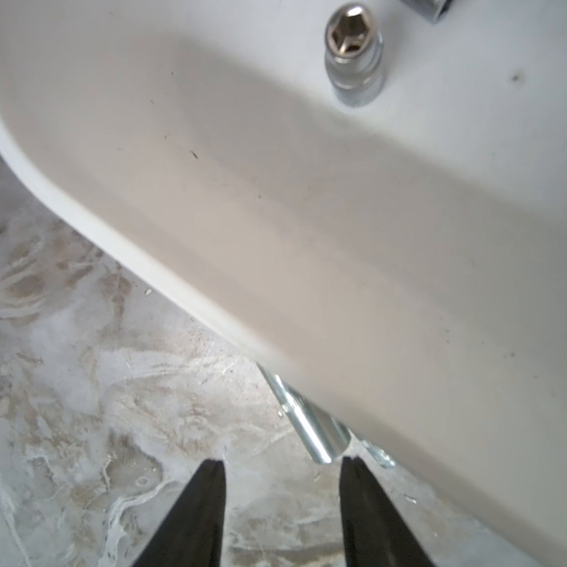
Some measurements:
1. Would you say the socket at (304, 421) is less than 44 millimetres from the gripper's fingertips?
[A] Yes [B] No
A
